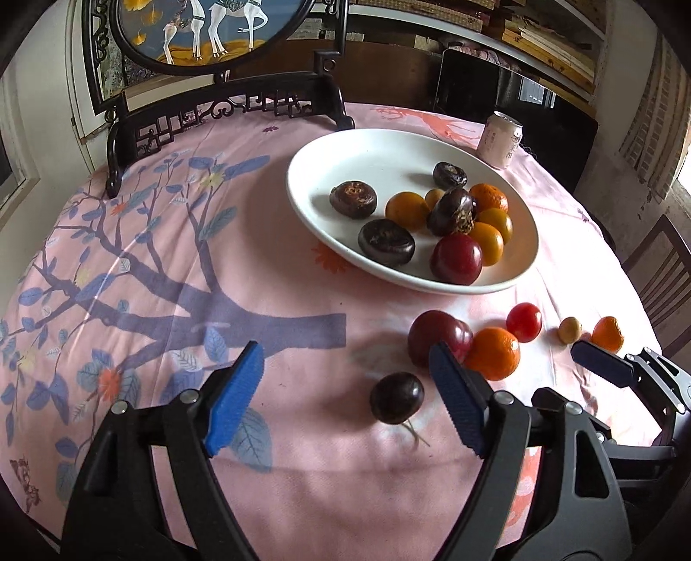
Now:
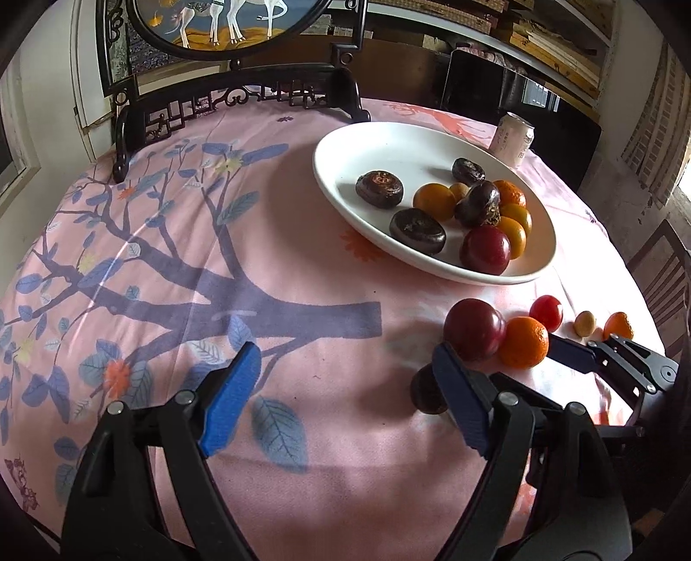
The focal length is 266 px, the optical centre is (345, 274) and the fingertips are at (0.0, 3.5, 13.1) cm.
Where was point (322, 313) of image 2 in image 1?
[290, 325]
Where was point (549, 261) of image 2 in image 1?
[529, 267]
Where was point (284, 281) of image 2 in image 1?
[257, 294]
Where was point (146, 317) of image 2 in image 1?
[135, 328]
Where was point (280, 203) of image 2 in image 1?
[256, 218]
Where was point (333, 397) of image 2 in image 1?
[296, 404]
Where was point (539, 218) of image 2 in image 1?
[521, 221]
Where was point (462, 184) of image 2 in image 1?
[439, 190]
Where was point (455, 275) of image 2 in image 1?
[420, 286]
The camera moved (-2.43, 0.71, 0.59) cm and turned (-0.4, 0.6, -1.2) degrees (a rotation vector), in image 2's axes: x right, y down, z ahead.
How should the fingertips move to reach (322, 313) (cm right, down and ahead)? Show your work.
Same point in image 1: (290, 325)
Lens distortion: small
Corrected for the turn = (290, 325) rotated by (0.4, -0.6, 1.2) degrees = (286, 322)
Shift in x = 286 - 322 = -36 px
Pixels from centre = 286 - 345 = -59 px
Depth = (focal length * move right - pixels from centre * move ahead) / shift = (266 * (-2.43) - (-59) * 0.59) / (-36) = (-646.38 - (-34.81)) / (-36) = -611.57 / (-36) = 17.0 cm
Right of the camera = (x - centre x) * depth / focal length = (322 - 345) * 17.0 / 266 = -1.5 cm
Down from the camera = (y - centre y) * depth / focal length = (313 - 274) * 17.0 / 266 = 2.5 cm
From the fingertips = (right, down, depth) - fingertips = (-1.5, 2.5, 17.0) - (0.0, 3.5, 13.1) = (-1.5, -1.0, 3.9) cm
Between the fingers? no
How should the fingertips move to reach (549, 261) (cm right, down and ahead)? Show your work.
Same point in image 1: (529, 267)
Lens distortion: too large to triangulate
Depth ≈ 17.5 cm
Right of the camera ≈ 17.1 cm
Down from the camera ≈ -1.0 cm
From the fingertips = (right, down, depth) - fingertips = (17.1, -1.0, 17.5) - (0.0, 3.5, 13.1) = (17.1, -4.5, 4.4) cm
Between the fingers? no
